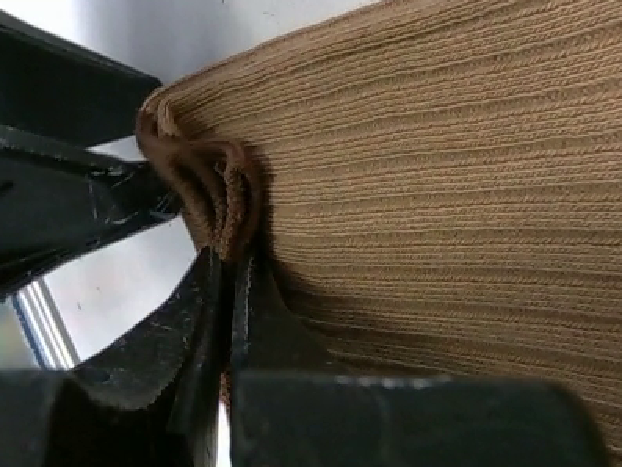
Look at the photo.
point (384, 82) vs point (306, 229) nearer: point (384, 82)
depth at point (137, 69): 17.1 centimeters
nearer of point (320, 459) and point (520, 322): point (320, 459)
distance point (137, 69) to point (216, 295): 9.0 centimeters
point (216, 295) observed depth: 11.0 centimeters
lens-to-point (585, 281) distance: 8.5 centimeters
